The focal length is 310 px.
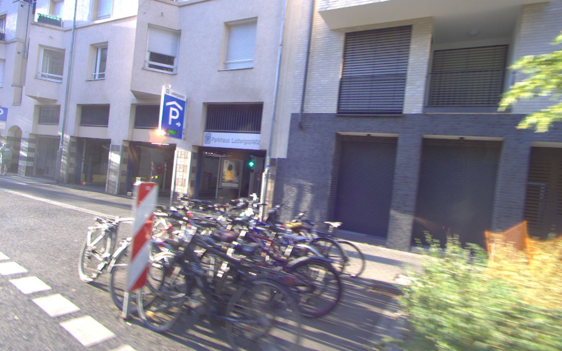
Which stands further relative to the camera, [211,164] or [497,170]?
[211,164]

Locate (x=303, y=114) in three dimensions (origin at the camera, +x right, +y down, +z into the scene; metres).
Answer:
(0.67, -1.75, 9.22)

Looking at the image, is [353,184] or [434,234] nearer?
[434,234]

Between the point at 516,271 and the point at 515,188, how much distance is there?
3.94m

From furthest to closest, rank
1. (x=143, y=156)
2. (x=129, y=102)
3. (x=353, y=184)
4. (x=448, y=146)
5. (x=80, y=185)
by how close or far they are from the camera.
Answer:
(x=143, y=156)
(x=80, y=185)
(x=129, y=102)
(x=353, y=184)
(x=448, y=146)

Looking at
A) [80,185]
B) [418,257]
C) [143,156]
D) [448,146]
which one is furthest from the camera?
[143,156]

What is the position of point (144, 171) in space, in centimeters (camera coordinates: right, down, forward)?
(-849, -24, 1927)

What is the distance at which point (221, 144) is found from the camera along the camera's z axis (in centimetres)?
1090

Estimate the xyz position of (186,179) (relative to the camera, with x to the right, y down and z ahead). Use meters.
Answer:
(-3.45, 0.15, 11.34)

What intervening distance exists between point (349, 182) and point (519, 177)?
3998 millimetres

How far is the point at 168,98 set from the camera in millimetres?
10675

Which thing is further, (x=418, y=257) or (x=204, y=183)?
(x=204, y=183)

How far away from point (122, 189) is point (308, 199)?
879 centimetres

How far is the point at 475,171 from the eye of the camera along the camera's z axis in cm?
769

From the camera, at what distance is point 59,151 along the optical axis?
716 inches

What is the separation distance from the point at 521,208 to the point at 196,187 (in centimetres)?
979

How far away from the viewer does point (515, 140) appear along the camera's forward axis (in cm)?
680

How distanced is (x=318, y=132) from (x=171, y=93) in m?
5.41

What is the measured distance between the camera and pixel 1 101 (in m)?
18.7

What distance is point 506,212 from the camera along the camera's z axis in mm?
6816

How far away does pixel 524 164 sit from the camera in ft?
22.0

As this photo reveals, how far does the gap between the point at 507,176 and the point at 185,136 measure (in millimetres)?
9807

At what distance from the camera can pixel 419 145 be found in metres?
7.72
